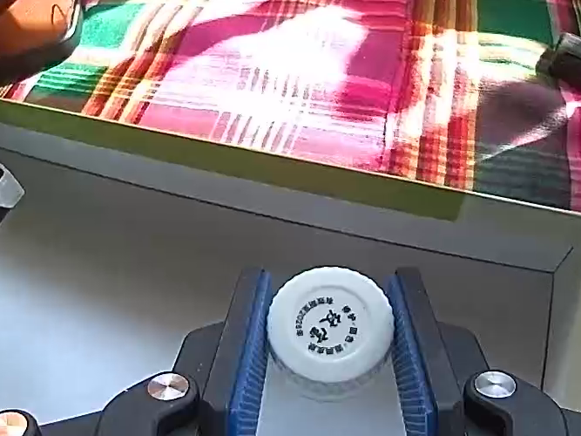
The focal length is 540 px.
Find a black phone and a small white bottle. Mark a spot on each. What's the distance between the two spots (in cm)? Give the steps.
Black phone: pixel (15, 30), depth ≈ 23.5 cm
Small white bottle: pixel (329, 321), depth ≈ 10.7 cm
Difference in the image plane ≈ 18.4 cm
Depth difference = 23.5 - 10.7 = 12.8 cm
Total distance = √(difference in the image plane² + depth difference²) = √(18.4² + 12.8²) = 22.4 cm
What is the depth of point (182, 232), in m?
0.17
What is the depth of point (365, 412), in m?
0.13
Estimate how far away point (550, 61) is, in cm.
21.6
